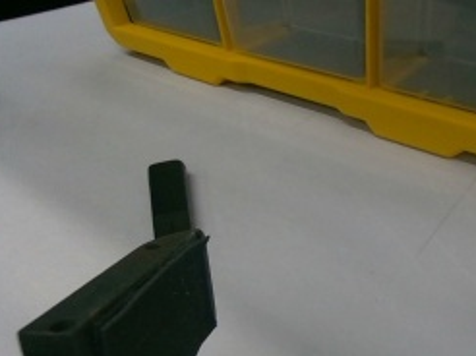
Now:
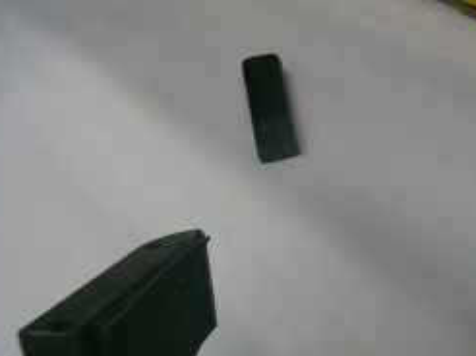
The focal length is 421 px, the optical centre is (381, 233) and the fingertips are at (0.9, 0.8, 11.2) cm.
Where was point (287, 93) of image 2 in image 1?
[188, 193]
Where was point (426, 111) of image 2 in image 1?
[311, 201]
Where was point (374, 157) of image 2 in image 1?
[264, 242]
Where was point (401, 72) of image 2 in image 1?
[292, 171]
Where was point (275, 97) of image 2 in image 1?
[175, 195]
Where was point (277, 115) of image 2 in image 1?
[176, 210]
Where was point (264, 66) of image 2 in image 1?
[167, 170]
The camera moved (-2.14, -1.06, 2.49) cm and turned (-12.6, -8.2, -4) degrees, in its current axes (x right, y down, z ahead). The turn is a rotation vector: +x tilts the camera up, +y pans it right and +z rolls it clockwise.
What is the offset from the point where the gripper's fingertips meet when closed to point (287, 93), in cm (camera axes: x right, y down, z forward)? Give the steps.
In image 1: (188, 193)
Lens distortion: small
Without the rotation = (188, 193) rotated by (12.6, 8.2, 4) degrees = (256, 89)
Disparity in x = 256 - 287 = -31 px
Pixels from centre = 256 - 381 = -125 px
Depth = (focal length × move right - pixels from centre × move ahead) / disparity = (421 × (-2.14) - (-125) × 2.49) / (-31) = (-900.94 - (-311.25)) / (-31) = -589.69 / (-31) = 19.0 cm
Right of the camera = (x - centre x) × depth / focal length = (287 - 381) × 19.0 / 421 = -4.2 cm
Down from the camera = (y - centre y) × depth / focal length = (93 - 233) × 19.0 / 421 = -6.3 cm
From the fingertips = (right, down, depth) - fingertips = (-4.2, -6.3, 19.0) - (0.9, 0.8, 11.2) = (-5.1, -7.1, 7.8) cm
Between the fingers? no
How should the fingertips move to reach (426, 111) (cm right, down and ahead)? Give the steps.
In image 1: (311, 201)
Lens distortion: small
Without the rotation = (311, 201) rotated by (12.6, 8.2, 4) degrees = (376, 103)
Disparity in x = 376 - 426 = -50 px
Pixels from centre = 376 - 381 = -5 px
Depth = (focal length × move right - pixels from centre × move ahead) / disparity = (421 × (-2.14) - (-5) × 2.49) / (-50) = (-900.94 - (-12.45)) / (-50) = -888.49 / (-50) = 17.8 cm
Right of the camera = (x - centre x) × depth / focal length = (426 - 381) × 17.8 / 421 = 1.9 cm
Down from the camera = (y - centre y) × depth / focal length = (111 - 233) × 17.8 / 421 = -5.2 cm
From the fingertips = (right, down, depth) - fingertips = (1.9, -5.2, 17.8) - (0.9, 0.8, 11.2) = (1.0, -6.0, 6.6) cm
Between the fingers? no
